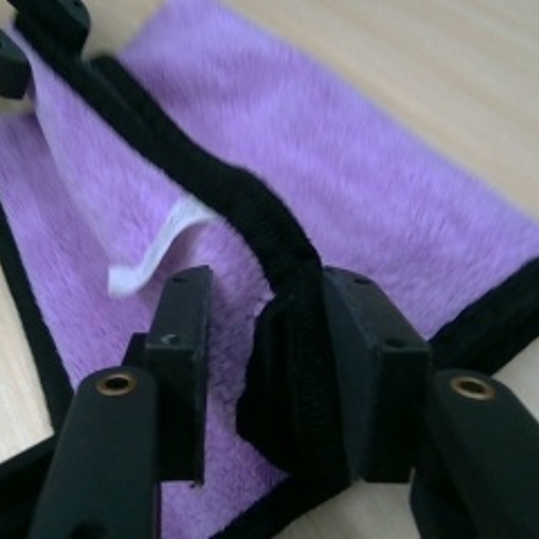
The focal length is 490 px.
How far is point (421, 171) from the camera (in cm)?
17.1
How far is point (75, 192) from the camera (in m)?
0.166
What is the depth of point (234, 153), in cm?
19.2
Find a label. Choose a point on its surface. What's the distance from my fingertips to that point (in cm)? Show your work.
Where the fingertips would meet: at (255, 297), depth ≈ 11.2 cm
Label: at (158, 259), depth ≈ 13.5 cm
Ahead = object depth - fingertip depth = 13.5 - 11.2 = 2.3 cm
Right of the fingertips ≈ -2.5 cm
Down from the fingertips ≈ -0.9 cm
Distance = sqrt(ahead^2 + right^2 + down^2) = sqrt(2.3^2 + (-2.5)^2 + (-0.9)^2) = 3.5 cm
